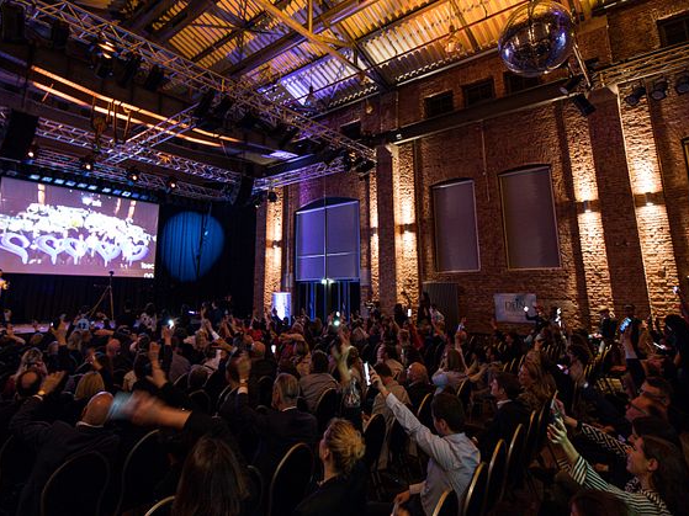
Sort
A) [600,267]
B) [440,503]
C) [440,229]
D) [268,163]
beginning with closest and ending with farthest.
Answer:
[440,503], [600,267], [440,229], [268,163]

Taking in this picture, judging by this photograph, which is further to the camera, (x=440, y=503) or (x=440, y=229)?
(x=440, y=229)

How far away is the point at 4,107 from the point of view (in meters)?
8.03

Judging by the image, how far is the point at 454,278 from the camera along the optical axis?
11.2m

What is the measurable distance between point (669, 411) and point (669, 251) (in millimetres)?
6466

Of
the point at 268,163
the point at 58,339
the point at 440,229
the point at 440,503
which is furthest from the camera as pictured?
the point at 268,163

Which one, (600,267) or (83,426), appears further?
(600,267)

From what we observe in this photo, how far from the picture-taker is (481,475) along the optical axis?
2112 millimetres

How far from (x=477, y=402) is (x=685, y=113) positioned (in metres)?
8.61

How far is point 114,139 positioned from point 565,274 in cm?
1238

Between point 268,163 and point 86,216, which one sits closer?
point 86,216

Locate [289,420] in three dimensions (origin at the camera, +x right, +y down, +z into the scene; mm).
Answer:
(-396, 1153, 2631)

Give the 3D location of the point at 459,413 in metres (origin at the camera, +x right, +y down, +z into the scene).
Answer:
(0.74, 1.00, 2.42)

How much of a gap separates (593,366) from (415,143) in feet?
28.7

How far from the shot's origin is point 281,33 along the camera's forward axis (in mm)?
10142

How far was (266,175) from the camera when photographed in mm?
14224

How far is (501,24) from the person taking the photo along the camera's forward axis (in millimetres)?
9868

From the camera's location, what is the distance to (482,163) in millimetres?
11063

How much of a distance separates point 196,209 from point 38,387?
48.0ft

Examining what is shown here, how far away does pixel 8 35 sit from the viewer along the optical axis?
5365mm

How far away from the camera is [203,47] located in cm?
1089

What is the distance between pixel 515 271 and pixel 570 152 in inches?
132

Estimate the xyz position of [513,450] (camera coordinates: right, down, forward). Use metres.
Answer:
(1.22, 1.39, 2.73)
